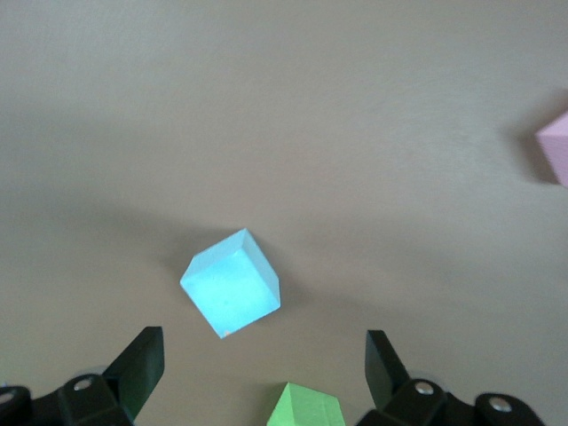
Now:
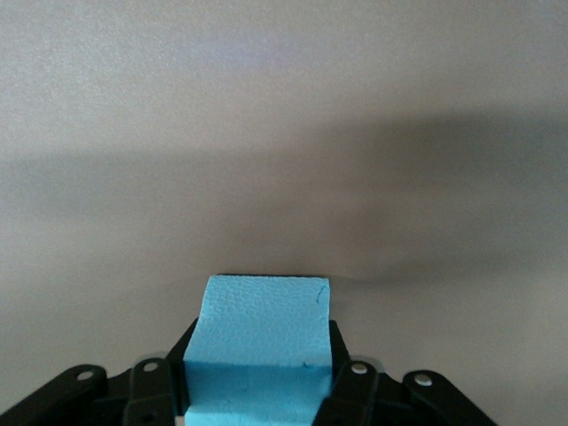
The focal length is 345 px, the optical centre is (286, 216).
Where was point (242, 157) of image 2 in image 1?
[364, 254]
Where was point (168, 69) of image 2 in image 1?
[353, 210]
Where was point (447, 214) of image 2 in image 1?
[430, 307]
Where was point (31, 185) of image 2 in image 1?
[266, 228]
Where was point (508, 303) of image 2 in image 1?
[438, 355]
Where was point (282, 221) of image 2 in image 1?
[365, 285]
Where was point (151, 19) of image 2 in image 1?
[358, 190]
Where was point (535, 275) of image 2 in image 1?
[453, 345]
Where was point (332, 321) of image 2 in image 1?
[371, 337]
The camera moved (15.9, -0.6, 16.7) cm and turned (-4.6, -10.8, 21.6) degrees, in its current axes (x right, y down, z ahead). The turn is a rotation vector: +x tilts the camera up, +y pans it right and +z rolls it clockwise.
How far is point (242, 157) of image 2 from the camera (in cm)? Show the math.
In image 1: (364, 254)
Lens distortion: small
Corrected for the turn = (364, 254) rotated by (4.6, 10.8, -21.6) degrees = (439, 182)
Disparity in x = 439 - 242 = 197 px
Pixels from centre = 439 - 286 = 153 px
Depth = (focal length × move right - pixels from centre × move ahead) / disparity = (345 × 15.9 - 153 × 16.7) / 197 = (5485.5 - 2555.1) / 197 = 2930.4 / 197 = 14.9 cm
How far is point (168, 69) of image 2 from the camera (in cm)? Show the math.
In image 1: (353, 210)
Lens distortion: small
Corrected for the turn = (353, 210) rotated by (4.6, 10.8, -21.6) degrees = (410, 143)
Disparity in x = 410 - 168 = 242 px
Pixels from centre = 410 - 286 = 124 px
Depth = (focal length × move right - pixels from centre × move ahead) / disparity = (345 × 15.9 - 124 × 16.7) / 242 = (5485.5 - 2070.8) / 242 = 3414.7 / 242 = 14.1 cm
